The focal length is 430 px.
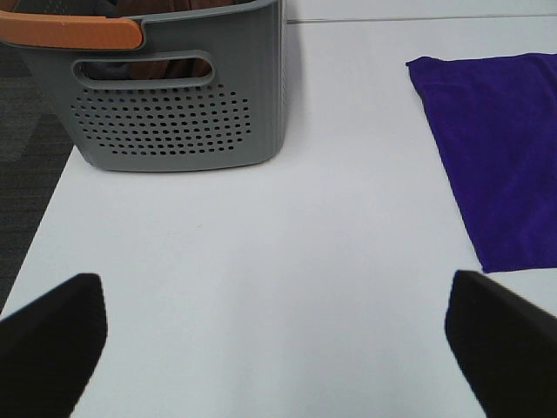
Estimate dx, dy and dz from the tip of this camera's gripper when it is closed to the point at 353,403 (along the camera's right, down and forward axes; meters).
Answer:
(0.057, 0.128, 0.203)

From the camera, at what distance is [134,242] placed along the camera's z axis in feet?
1.390

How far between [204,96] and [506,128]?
1.149 feet

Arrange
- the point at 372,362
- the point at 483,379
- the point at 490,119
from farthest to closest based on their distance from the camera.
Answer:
1. the point at 490,119
2. the point at 372,362
3. the point at 483,379

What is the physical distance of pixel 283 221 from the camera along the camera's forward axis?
17.04 inches

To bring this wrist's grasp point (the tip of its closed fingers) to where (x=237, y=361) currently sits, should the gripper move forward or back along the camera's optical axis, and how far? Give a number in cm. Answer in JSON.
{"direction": "forward", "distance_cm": 22.6}

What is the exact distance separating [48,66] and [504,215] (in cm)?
43.8

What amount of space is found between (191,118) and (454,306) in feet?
1.098

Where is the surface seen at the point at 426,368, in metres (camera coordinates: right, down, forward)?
(0.116, 0.139, 0.338)

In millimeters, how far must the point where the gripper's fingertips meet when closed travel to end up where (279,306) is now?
264

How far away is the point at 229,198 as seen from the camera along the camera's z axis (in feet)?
1.491

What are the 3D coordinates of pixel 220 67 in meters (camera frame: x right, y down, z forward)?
(-0.048, -0.104, 0.367)

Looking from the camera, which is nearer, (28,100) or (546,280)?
(546,280)

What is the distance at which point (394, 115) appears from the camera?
0.529 metres

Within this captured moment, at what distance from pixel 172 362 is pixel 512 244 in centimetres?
32.1

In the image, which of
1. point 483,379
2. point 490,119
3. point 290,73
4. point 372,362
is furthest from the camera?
point 290,73

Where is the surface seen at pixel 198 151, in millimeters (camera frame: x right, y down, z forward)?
(-81, -39, 447)

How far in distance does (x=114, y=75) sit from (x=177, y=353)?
0.249 meters

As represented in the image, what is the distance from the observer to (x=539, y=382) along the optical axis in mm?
84

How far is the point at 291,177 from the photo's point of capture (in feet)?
1.544

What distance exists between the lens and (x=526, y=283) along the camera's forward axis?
0.381 m

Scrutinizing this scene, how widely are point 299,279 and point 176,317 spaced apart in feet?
0.371

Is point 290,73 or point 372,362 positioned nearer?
point 372,362

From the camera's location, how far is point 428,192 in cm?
44.9

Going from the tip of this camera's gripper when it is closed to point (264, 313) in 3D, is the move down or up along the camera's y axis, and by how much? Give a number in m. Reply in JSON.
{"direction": "down", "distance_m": 0.075}

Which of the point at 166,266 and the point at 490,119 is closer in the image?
the point at 166,266

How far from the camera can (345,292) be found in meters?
0.381
